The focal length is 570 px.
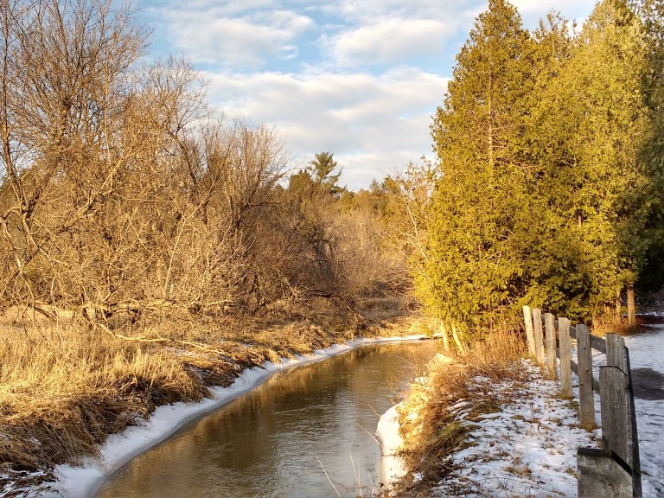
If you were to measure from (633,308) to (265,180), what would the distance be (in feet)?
50.5

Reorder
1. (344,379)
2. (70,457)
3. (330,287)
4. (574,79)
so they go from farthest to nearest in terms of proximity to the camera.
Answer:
(330,287) > (574,79) > (344,379) > (70,457)

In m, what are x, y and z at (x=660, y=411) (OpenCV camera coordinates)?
(4.71, 2.34, 8.25)

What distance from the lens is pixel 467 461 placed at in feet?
21.4

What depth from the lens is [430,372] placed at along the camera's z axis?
480 inches

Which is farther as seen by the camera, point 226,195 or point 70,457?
point 226,195

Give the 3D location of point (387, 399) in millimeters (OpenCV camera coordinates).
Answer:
(1391, 3750, 14270)

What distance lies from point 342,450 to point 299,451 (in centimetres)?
78

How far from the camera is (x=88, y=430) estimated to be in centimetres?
958

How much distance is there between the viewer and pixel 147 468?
30.7 ft

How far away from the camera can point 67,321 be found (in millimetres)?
13298

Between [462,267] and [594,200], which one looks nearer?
[462,267]

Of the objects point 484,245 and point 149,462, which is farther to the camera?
point 484,245

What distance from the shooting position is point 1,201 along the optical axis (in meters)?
11.4

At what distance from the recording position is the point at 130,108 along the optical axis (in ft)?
44.4

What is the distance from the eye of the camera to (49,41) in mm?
12175

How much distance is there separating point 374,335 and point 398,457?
19494mm

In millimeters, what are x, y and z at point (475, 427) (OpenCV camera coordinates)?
(1913, 2389, 7656)

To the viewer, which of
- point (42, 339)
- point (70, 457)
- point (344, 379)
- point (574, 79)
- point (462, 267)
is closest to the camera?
point (70, 457)

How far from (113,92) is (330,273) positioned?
15.6 metres

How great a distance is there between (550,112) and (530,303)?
7.34 meters

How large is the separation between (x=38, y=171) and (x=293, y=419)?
7476 millimetres

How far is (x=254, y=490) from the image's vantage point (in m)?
8.39
